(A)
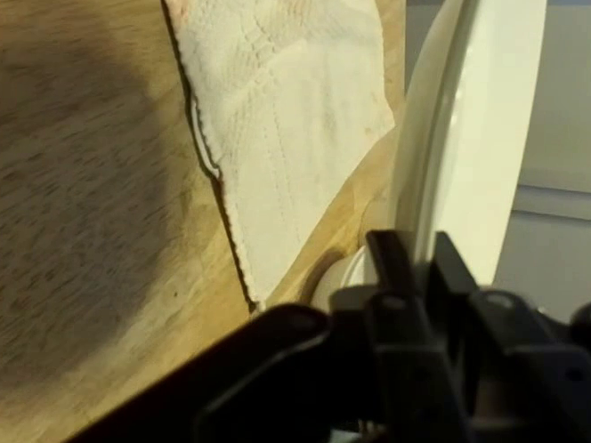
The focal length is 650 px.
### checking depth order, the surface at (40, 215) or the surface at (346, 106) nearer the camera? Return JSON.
{"value": "surface at (40, 215)"}

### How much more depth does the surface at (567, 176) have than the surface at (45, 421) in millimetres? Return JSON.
{"value_mm": 1111}

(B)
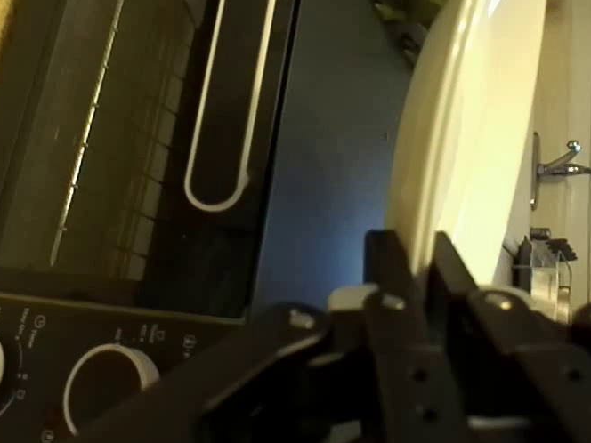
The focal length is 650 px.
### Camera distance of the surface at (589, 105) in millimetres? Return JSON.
{"value_mm": 2083}

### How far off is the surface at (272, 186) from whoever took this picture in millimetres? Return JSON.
{"value_mm": 299}

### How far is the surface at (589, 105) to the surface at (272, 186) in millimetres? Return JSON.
{"value_mm": 2053}

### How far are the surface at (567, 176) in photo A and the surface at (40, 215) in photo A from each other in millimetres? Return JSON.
{"value_mm": 1328}

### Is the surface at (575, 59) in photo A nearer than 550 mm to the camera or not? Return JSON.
{"value": false}

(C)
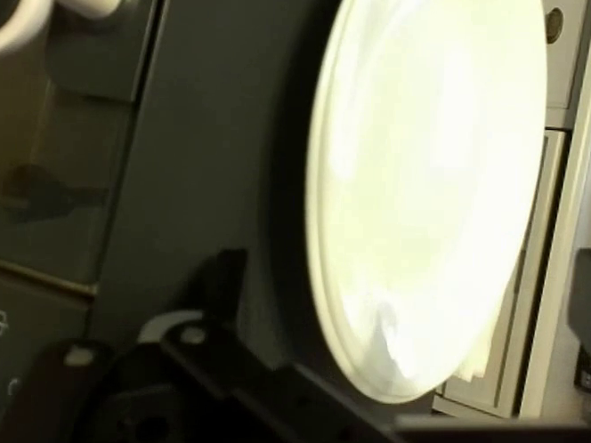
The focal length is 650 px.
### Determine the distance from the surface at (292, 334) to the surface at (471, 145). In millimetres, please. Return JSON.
{"value_mm": 102}

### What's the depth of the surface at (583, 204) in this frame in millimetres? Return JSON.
{"value_mm": 1330}

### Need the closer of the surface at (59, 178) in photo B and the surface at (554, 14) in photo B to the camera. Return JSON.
{"value": "surface at (59, 178) in photo B"}

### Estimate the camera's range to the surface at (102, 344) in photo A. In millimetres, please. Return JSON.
{"value_mm": 314}

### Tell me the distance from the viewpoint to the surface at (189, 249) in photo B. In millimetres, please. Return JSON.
{"value_mm": 308}

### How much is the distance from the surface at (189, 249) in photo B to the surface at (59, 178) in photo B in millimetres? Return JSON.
{"value_mm": 95}

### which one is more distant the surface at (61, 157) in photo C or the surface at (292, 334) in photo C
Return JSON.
{"value": "surface at (292, 334) in photo C"}

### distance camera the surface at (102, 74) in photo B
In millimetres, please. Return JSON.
{"value_mm": 363}

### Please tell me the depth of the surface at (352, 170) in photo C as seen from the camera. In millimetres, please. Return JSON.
{"value_mm": 172}

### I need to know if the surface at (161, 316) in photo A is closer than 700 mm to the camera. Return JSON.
{"value": true}

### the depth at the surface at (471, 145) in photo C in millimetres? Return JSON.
{"value_mm": 239}

